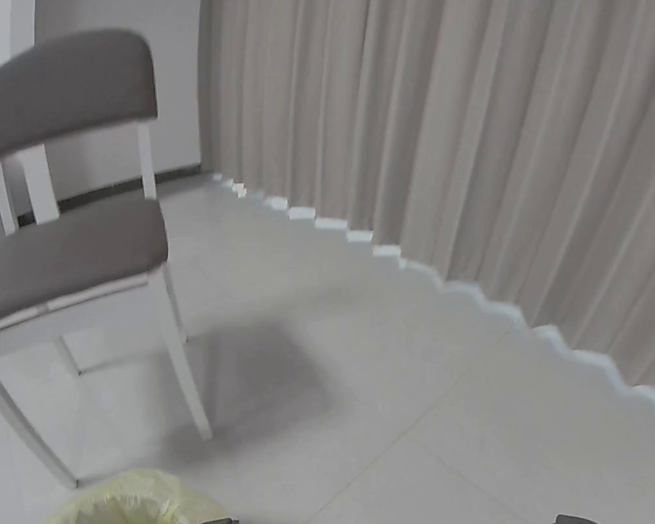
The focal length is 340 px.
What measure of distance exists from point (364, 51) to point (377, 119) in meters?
0.293

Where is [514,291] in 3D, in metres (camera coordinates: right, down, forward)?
(0.685, 0.082, 1.136)

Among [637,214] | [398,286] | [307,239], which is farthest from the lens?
[307,239]

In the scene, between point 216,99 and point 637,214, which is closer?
point 637,214

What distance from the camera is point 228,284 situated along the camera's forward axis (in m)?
1.273

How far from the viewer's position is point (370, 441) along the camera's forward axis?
67.4 centimetres

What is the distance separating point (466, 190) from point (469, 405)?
0.750 meters

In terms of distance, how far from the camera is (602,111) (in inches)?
30.29

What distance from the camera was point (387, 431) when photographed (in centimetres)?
69.8

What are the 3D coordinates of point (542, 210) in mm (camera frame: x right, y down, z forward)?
(688, -202, 999)

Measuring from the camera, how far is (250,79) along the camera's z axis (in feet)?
6.446

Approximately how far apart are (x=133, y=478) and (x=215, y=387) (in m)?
0.459

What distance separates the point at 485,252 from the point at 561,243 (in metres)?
0.331

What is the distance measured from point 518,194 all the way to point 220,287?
107.9 centimetres

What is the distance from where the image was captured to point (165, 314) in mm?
535

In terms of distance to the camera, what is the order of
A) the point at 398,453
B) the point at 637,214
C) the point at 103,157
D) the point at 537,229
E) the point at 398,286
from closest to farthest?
the point at 398,453 < the point at 637,214 < the point at 537,229 < the point at 398,286 < the point at 103,157

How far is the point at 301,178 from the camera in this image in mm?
1912

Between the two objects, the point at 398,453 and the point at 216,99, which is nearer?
the point at 398,453

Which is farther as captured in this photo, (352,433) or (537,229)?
(537,229)

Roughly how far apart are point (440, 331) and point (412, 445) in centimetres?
46.5

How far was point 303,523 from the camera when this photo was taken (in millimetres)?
508

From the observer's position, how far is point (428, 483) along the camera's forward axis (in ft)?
1.877

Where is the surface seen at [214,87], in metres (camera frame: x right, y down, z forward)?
(-0.782, -1.207, 2.306)
